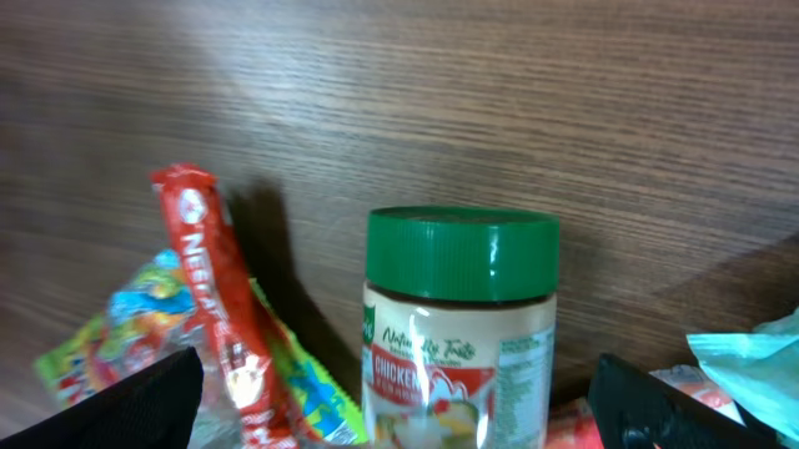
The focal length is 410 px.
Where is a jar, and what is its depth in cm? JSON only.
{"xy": [462, 311], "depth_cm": 11.8}
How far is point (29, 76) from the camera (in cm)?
23.9
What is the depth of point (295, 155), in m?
0.199
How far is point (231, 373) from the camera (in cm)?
17.8
